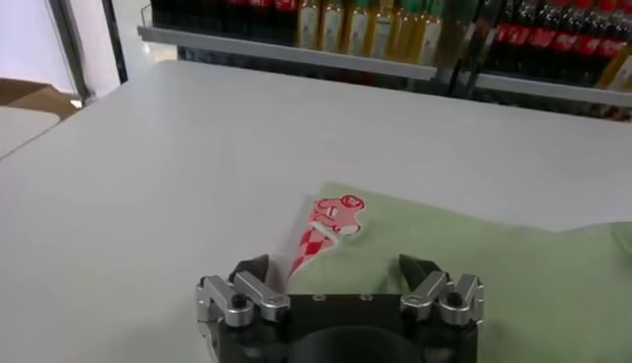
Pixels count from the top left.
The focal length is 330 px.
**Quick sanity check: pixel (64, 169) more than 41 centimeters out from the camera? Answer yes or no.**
no

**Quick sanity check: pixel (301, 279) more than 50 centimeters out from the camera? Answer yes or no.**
no

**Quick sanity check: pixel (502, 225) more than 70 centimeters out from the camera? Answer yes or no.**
no

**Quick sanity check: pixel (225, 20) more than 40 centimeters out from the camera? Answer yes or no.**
yes

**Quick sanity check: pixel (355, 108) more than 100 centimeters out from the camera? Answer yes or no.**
no

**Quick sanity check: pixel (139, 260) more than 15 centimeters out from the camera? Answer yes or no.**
yes

